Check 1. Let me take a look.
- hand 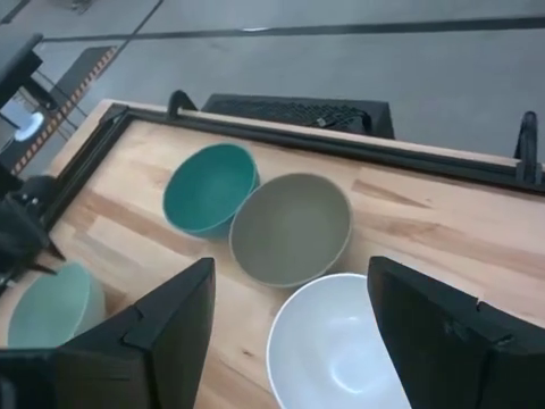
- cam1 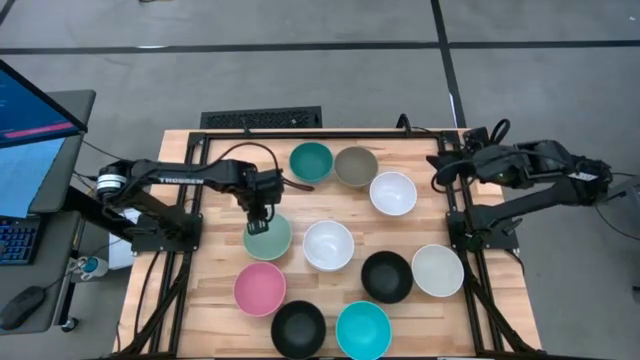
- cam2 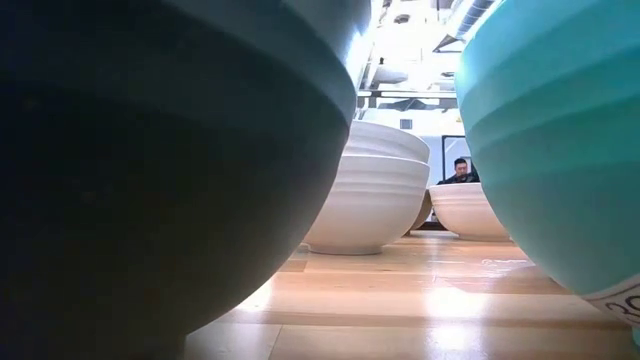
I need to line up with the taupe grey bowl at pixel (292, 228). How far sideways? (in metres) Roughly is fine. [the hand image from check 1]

right: 0.04 metres

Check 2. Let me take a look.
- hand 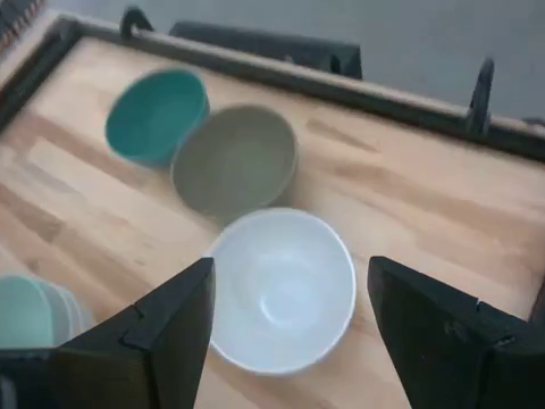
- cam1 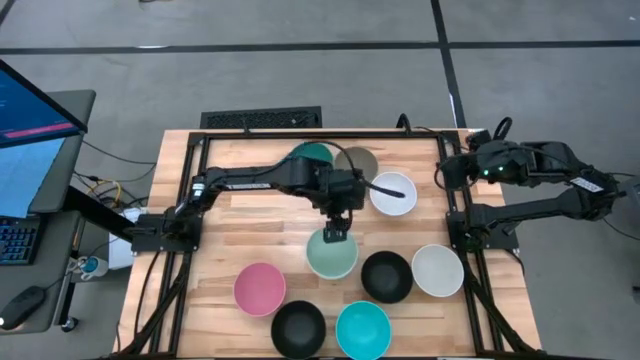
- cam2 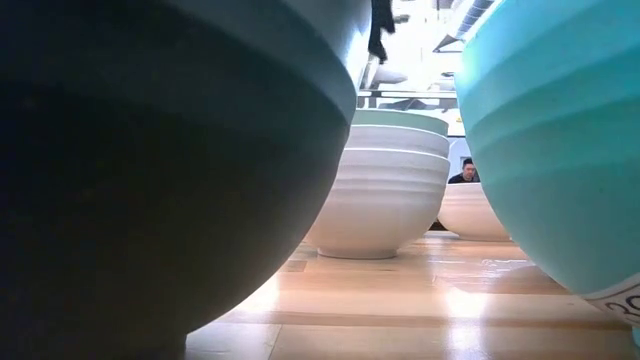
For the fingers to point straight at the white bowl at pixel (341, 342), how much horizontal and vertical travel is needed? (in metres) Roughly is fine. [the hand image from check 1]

right: 0.08 metres; down: 0.22 metres

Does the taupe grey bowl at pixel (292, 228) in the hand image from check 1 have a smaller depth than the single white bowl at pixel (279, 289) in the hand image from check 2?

no

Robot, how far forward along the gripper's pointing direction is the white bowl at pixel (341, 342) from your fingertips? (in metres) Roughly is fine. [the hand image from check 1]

about 0.22 metres

